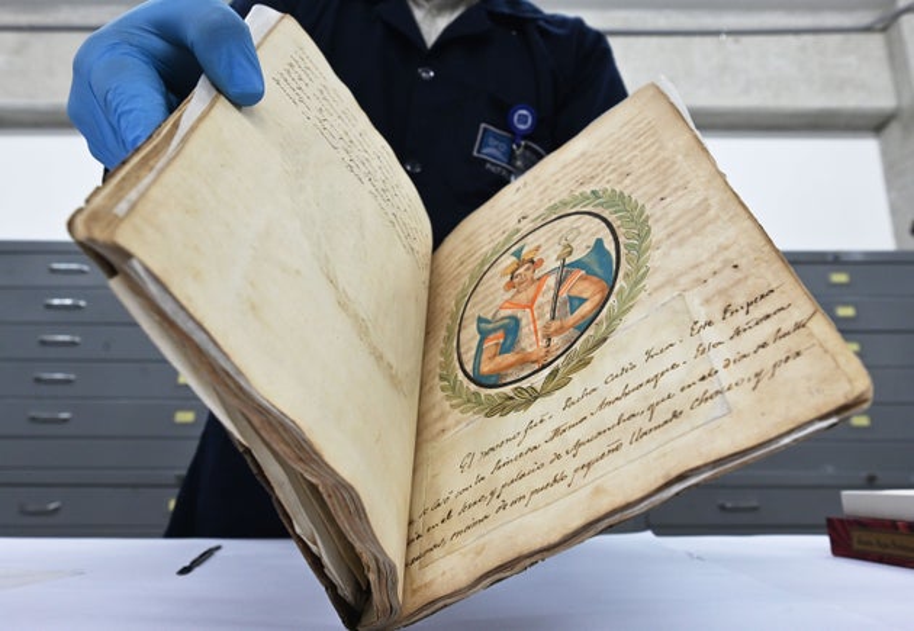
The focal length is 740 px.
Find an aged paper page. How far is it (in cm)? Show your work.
Position in the image: (305, 280)
Opposite edges: (261, 45), (396, 589)
Size in the image = √((396 − 261)² + (589 − 45)²) = 561 px
Physical size ≈ 26.3 cm
Distance from the camera = focal length × physical size / size in the image = 740 × 26.3 / 561 = 34.7 cm
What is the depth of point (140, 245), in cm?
26.4
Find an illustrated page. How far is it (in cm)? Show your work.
Position in the image: (602, 348)
Opposite edges: (406, 609), (733, 196)
Size in the image = √((733 − 406)² + (609 − 196)²) = 527 px
Physical size ≈ 25.6 cm
Distance from the camera = focal length × physical size / size in the image = 740 × 25.6 / 527 = 35.9 cm
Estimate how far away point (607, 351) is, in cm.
36.0
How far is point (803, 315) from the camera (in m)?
0.313
